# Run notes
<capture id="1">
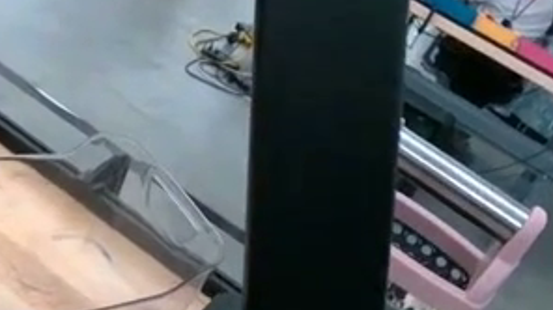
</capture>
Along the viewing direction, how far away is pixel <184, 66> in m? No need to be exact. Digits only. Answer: 3.4
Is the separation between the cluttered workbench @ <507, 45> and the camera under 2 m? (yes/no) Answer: No
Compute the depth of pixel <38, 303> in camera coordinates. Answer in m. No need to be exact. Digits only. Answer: 0.5
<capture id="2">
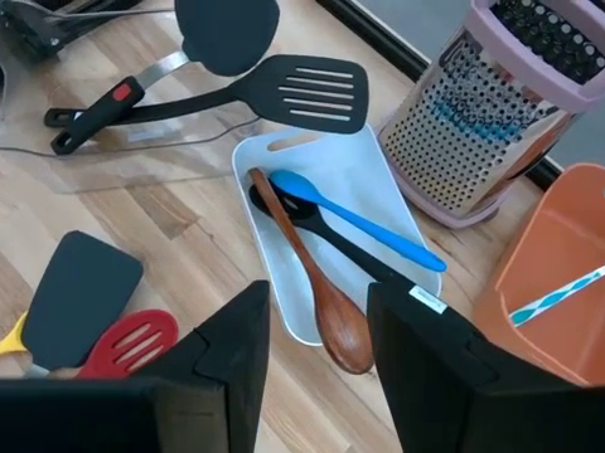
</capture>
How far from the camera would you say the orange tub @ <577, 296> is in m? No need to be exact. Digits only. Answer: 0.4
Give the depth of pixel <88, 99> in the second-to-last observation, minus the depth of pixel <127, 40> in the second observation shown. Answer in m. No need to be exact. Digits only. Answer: 2.1
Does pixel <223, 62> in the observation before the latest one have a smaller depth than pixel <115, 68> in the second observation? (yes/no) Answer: No
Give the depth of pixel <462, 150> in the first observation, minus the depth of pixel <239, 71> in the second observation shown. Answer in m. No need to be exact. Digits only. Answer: 3.1
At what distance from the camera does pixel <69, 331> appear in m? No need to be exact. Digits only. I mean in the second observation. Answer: 0.4
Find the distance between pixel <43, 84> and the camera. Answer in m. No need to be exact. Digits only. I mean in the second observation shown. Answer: 0.5
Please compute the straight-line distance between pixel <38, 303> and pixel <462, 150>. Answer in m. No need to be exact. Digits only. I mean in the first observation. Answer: 3.3
